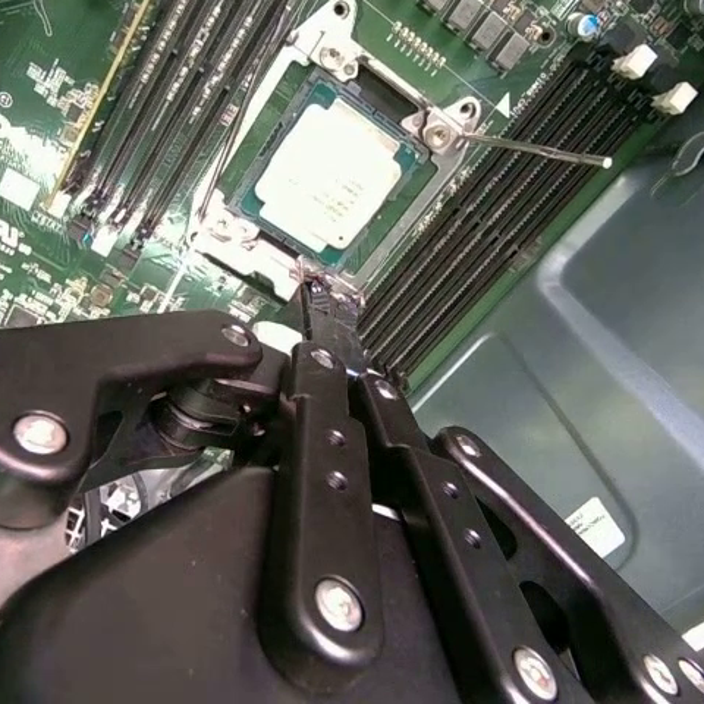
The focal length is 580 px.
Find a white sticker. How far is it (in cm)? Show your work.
Pixel: (591, 521)
Opposite edges: (580, 507), (615, 549)
Size in pixels = √((615 − 580)² + (549 − 507)²) = 55 px
True size ≈ 1.4 cm
Distance = focal length × true size / size in pixels = 580 × 1.4 / 55 = 14.8 cm
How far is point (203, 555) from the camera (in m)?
0.070
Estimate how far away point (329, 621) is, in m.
0.062
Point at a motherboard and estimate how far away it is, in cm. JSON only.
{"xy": [47, 160], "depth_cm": 21.4}
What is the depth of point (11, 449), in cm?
6.6
